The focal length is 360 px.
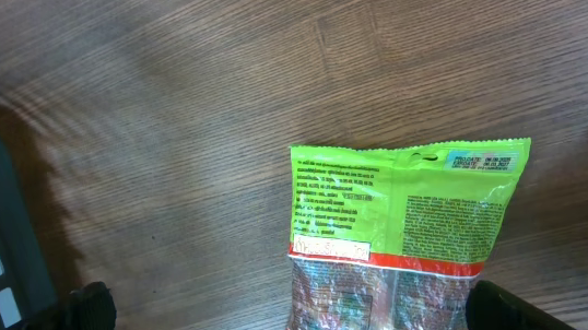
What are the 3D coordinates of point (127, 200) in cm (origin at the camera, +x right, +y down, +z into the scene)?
(-13.0, 2.8, 27.5)

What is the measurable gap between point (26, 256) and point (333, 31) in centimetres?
28.7

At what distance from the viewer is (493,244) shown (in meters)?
0.221

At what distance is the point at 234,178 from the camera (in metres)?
0.262

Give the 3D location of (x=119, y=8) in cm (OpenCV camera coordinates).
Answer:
(-12.8, -11.5, 26.2)

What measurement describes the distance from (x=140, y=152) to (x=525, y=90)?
0.273m

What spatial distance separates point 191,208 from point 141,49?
123mm

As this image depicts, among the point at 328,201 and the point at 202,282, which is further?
the point at 202,282

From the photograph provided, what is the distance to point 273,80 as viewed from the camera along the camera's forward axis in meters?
0.252

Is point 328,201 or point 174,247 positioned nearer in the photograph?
point 328,201

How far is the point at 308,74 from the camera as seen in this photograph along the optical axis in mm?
248

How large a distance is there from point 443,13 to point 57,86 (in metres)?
0.286

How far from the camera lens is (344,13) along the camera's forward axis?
0.241 metres

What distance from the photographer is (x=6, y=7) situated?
273 mm

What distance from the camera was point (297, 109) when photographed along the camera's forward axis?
251 millimetres

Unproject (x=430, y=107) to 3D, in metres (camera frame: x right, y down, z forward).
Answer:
(0.091, -0.038, 0.239)

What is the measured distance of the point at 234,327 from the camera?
10.78 inches

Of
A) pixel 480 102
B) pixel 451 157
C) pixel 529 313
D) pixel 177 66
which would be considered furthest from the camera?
pixel 177 66

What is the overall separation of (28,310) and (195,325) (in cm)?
12.1

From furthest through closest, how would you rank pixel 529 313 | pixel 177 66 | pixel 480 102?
pixel 177 66, pixel 480 102, pixel 529 313

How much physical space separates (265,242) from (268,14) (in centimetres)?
16.2

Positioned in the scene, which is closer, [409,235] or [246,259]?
[409,235]

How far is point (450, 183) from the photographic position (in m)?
0.215
